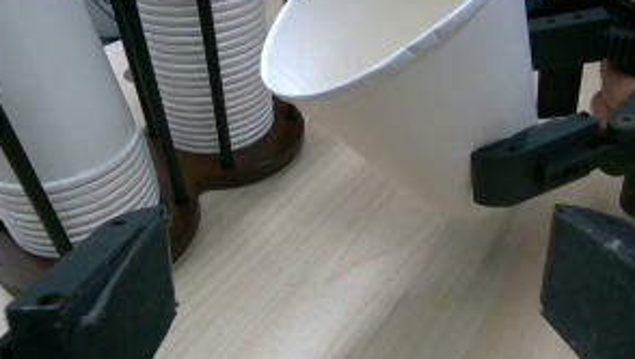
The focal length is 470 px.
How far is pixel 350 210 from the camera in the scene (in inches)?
10.37

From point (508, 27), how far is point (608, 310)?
0.280 feet

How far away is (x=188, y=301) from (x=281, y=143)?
0.387ft

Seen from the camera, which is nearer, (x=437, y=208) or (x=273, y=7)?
(x=437, y=208)

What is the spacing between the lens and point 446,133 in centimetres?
13.9

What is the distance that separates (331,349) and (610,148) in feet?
0.422

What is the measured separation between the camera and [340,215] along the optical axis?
26.1 cm

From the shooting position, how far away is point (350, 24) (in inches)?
7.34

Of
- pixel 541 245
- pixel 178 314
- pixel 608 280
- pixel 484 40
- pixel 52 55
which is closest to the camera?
pixel 608 280

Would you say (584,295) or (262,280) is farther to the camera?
(262,280)

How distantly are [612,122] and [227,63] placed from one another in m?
0.184

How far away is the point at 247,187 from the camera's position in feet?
0.920

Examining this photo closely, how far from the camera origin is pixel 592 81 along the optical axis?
38.7cm

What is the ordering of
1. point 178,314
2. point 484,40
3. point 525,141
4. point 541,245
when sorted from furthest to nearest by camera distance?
point 541,245 > point 178,314 > point 525,141 > point 484,40

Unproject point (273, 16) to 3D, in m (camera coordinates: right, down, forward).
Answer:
(-0.047, -0.173, 0.504)

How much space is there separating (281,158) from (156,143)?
0.080 m

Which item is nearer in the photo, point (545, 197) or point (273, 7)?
point (545, 197)

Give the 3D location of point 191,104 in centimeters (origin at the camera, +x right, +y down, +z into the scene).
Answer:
(-7.1, -4.2, 26.5)

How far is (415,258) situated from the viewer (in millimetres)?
235

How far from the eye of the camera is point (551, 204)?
0.878ft

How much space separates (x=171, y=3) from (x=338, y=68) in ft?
0.330

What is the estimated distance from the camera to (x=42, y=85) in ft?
0.583

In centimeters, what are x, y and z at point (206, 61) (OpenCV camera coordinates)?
(-5.5, -5.8, 23.4)
